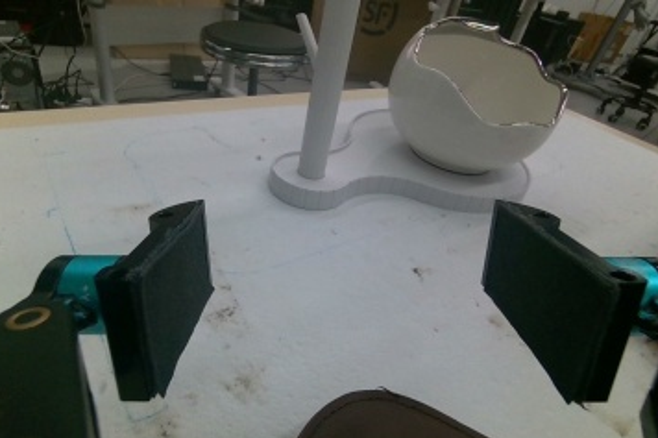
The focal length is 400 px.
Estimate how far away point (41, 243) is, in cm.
21.3
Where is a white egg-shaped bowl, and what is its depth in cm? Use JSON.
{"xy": [446, 98], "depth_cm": 28.5}
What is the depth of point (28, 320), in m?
0.06
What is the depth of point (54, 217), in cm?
23.1
